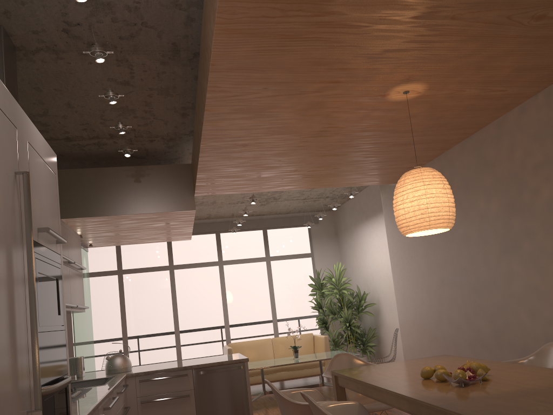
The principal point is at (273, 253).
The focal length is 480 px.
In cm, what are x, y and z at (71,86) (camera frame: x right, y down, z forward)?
(-170, -141, 402)

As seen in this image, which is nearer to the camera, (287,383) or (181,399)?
(181,399)

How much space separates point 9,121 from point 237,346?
285 inches

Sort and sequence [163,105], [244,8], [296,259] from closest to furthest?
[244,8] → [163,105] → [296,259]

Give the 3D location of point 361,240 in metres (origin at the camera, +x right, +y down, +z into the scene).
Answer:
(1.73, -0.27, 9.30)

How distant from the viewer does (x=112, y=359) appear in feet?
15.7

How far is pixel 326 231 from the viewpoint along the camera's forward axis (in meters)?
10.6

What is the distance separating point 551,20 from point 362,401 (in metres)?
3.29

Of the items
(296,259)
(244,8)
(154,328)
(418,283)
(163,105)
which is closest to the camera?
(244,8)

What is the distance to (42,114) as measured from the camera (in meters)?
4.47

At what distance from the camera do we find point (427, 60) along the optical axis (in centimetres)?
300

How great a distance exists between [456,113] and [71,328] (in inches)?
319

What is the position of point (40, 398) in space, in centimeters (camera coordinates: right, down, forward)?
(-83, 52, 170)

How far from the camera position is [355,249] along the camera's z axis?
31.7 feet

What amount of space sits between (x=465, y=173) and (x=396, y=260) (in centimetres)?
188

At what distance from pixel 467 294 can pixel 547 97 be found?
2.03m

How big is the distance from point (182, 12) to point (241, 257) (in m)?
7.15

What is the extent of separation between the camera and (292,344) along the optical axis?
8843 mm

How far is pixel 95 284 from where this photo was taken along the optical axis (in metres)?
9.51

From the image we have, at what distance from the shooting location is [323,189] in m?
8.65

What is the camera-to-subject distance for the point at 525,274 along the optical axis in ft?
13.2

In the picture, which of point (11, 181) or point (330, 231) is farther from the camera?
point (330, 231)

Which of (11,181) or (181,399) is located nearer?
(11,181)
